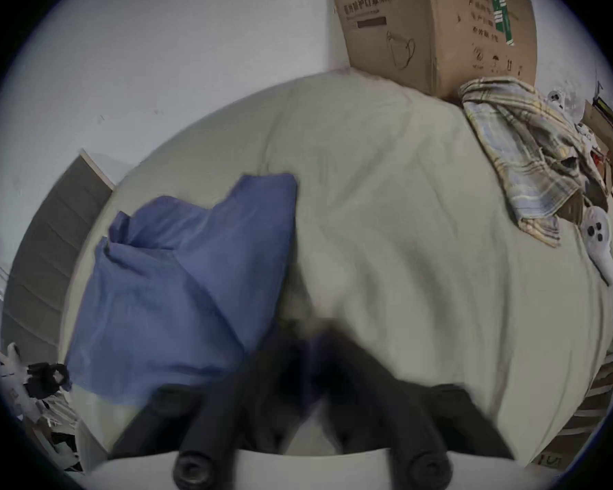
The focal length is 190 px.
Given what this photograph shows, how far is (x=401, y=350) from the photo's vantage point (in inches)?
4.28

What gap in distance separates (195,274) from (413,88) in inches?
23.77

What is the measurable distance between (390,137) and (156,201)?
1.241ft

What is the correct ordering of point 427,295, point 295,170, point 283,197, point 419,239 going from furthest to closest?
point 295,170 → point 283,197 → point 419,239 → point 427,295

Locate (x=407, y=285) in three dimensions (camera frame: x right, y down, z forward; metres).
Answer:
(0.076, 0.031, 0.131)

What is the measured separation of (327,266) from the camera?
15.7 cm

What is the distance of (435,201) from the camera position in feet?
0.531

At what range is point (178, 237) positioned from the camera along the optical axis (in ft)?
0.685

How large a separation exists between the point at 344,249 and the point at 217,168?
11.20 inches

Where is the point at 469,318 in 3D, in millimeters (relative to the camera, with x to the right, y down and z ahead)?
(118, 54, 102)

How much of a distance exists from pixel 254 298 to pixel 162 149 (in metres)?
0.931

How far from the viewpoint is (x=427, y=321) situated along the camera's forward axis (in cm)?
11.3

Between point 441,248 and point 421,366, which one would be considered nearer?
point 421,366

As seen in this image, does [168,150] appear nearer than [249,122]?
No

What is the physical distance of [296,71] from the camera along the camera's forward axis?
2.092 ft

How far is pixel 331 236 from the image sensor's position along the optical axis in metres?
0.172

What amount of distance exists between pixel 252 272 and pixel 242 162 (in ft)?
0.737

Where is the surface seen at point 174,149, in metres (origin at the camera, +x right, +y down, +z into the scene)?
(-0.481, -0.342, 0.544)

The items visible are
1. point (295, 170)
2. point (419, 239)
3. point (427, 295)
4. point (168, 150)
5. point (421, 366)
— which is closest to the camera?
point (421, 366)

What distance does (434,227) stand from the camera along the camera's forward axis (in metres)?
0.149

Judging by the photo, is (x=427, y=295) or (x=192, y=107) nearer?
(x=427, y=295)

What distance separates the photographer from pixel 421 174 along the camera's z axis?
0.184 metres

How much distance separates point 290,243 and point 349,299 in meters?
0.072
